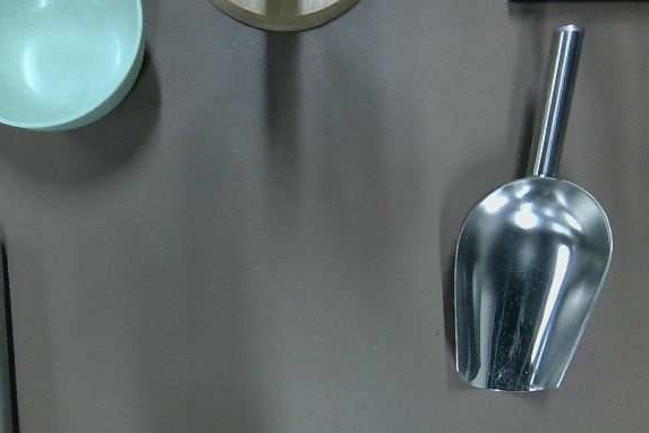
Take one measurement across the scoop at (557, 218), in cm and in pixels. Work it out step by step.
Real size ~ 7.9 cm
Edges: (492, 193), (612, 239)
Apparent size = sqrt((612 - 492)**2 + (239 - 193)**2) = 129 px
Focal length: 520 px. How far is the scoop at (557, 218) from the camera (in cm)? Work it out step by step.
Distance = focal length * real size / apparent size = 520 * 7.9 / 129 = 31.8 cm
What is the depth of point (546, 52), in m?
0.373
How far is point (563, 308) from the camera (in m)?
0.338
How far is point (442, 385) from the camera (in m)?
0.370
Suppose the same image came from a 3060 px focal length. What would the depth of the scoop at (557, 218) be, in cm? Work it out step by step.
Distance = focal length * real size / apparent size = 3060 * 7.9 / 129 = 187.4 cm
